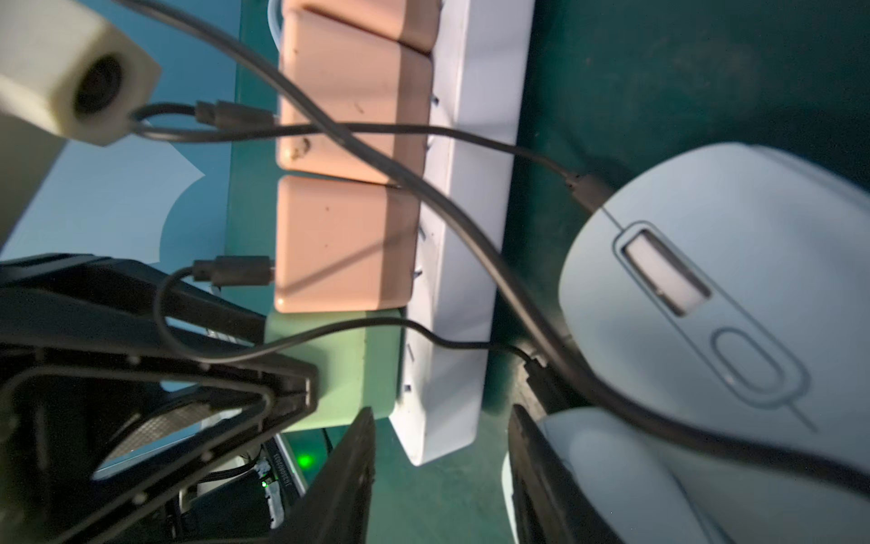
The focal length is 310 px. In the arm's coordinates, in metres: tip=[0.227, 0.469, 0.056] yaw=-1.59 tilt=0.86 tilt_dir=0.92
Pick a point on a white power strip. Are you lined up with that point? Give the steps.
White power strip: at (481, 46)
Where the gripper would land if lowered vertically: (479, 408)
Gap right in the picture: about 0.012 m
Gap up in the picture: about 0.110 m
Picture right, in the arm's axes = (cos(yaw), sin(yaw)) = (cos(-1.59), sin(-1.59)) = (-0.019, -1.000)
Picture up, in the arm's axes = (-sin(yaw), cos(yaw)) = (1.000, -0.019)
Move = gap right * picture right + gap up * picture up = 0.012 * (-0.019, -1.000) + 0.110 * (1.000, -0.019) = (0.110, -0.014) m
Target = tip + move = (0.227, 0.469) + (0.110, -0.014) = (0.337, 0.455) m
Distance to move = sqrt(0.110^2 + (-0.014)^2) = 0.111 m
Lined up (within 0.02 m)? 0.111 >= 0.02, so no
